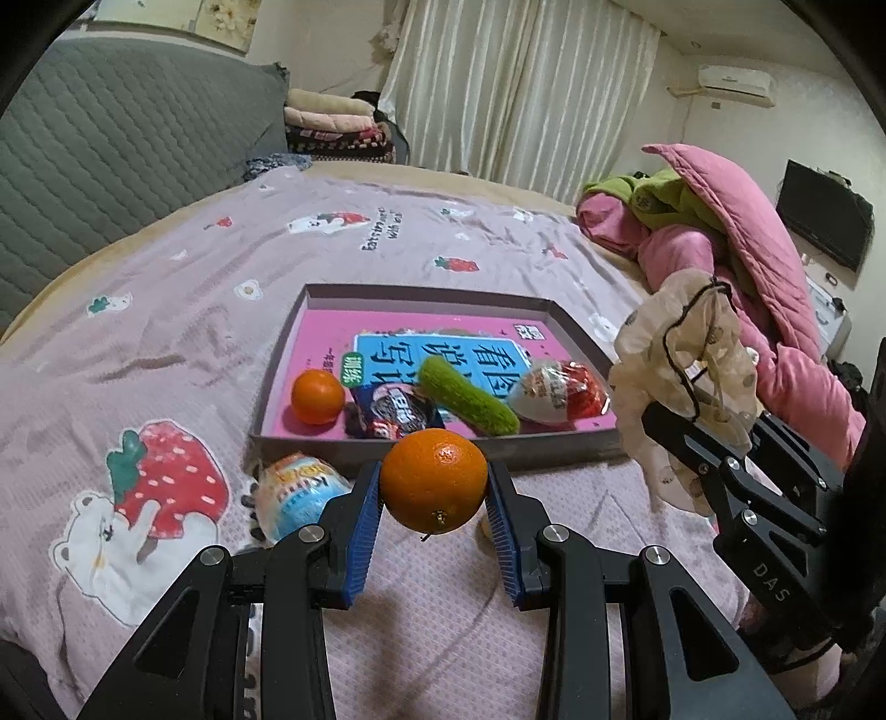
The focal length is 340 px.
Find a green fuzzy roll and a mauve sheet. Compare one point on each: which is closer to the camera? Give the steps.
Green fuzzy roll: pixel (467, 403), depth ≈ 20.2 cm
Mauve sheet: pixel (183, 310), depth ≈ 30.1 cm
Depths: 20.2 < 30.1
Answer: green fuzzy roll
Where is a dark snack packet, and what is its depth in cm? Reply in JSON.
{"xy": [395, 416], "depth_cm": 21.3}
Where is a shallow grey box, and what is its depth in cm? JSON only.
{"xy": [369, 451], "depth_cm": 19.4}
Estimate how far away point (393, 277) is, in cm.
45.5
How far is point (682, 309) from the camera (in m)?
0.12
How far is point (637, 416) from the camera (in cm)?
13.7
